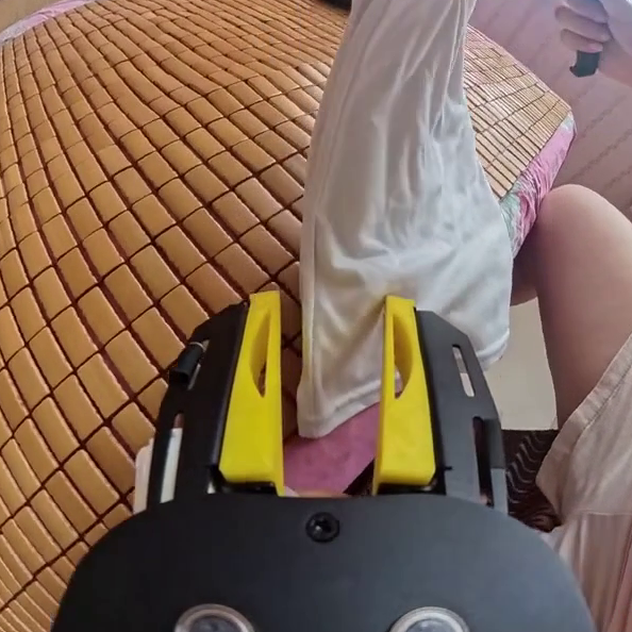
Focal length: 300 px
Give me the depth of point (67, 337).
16.8 centimeters

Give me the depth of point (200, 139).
23.3 centimeters

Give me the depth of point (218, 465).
6.5 centimeters

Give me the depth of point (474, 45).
49.9 centimeters

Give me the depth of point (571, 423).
22.6 centimeters

